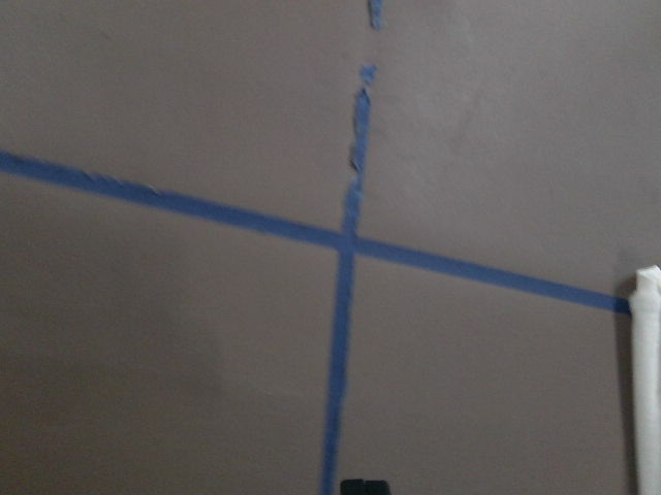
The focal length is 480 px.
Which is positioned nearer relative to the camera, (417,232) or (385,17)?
(417,232)

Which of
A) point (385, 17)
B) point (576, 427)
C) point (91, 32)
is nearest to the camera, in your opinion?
point (91, 32)

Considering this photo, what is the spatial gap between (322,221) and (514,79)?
0.184 m

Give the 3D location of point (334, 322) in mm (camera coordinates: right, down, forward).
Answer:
(2, 38, 255)

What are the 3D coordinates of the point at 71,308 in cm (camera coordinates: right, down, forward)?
(-11.9, 2.7, 22.0)

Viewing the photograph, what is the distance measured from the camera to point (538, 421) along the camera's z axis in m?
0.274

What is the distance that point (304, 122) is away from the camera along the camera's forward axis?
11.02 inches

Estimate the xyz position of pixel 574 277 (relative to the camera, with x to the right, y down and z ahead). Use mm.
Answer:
(155, 18, 306)

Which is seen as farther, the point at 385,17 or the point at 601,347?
the point at 385,17

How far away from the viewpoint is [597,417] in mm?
284

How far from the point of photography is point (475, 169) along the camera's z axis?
1.006 feet

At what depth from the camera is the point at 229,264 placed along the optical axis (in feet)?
0.808

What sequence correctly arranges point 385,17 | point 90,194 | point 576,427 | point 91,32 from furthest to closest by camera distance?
1. point 385,17
2. point 576,427
3. point 91,32
4. point 90,194

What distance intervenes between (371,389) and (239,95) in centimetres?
17.8

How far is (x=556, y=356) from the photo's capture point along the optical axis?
28.7 centimetres

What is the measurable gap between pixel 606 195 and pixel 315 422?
0.253 metres

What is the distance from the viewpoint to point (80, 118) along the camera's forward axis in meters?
0.243

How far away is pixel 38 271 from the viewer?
0.722ft

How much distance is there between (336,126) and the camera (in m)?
0.285

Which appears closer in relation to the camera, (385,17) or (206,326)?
(206,326)

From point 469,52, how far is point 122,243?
0.846 ft

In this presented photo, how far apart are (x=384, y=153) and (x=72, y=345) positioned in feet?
0.640

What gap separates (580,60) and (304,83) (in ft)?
0.735
